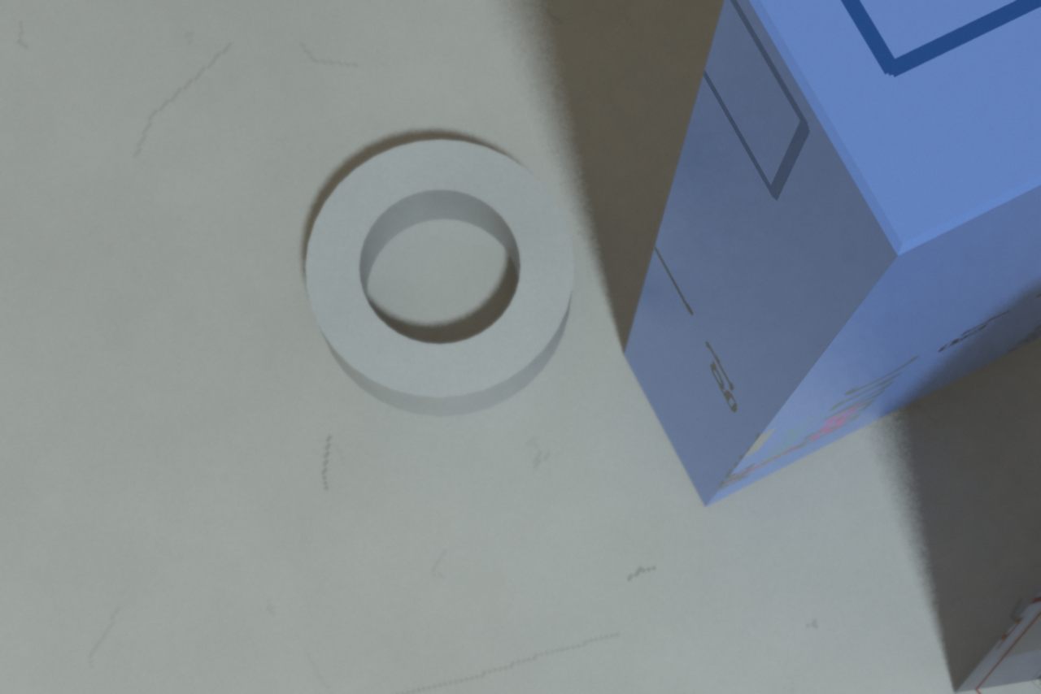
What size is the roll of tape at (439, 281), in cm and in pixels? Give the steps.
Actual span ≈ 5.6 cm
Opposite edges: (439, 140), (439, 416)
Apparent span = 416 − 140 = 276 px
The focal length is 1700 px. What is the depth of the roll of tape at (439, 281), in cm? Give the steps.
Depth = focal length × actual span / apparent span = 1700 × 5.6 / 276 = 34.5 cm
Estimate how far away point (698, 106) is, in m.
0.218
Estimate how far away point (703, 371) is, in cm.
28.8
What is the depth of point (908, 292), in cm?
20.3
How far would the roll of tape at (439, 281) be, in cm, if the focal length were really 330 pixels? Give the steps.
Depth = focal length × actual span / apparent span = 330 × 5.6 / 276 = 6.7 cm
